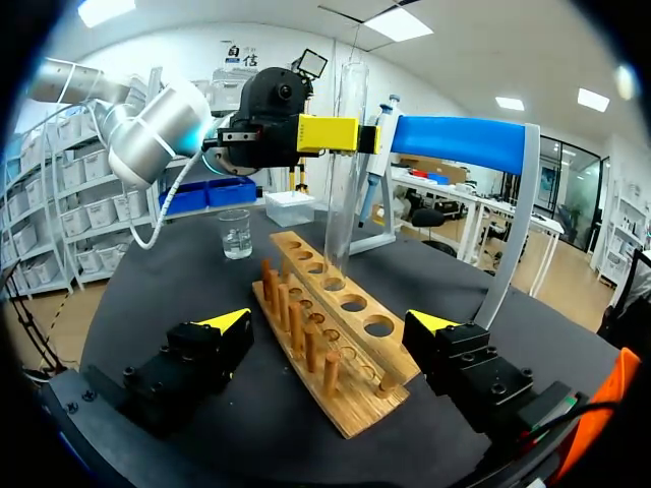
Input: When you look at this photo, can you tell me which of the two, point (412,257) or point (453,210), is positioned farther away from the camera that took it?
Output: point (453,210)
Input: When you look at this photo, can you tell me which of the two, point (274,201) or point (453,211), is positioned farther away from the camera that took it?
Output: point (453,211)
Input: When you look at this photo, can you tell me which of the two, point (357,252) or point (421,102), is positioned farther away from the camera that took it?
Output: point (421,102)
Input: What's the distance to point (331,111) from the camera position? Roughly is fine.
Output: 2.4 meters
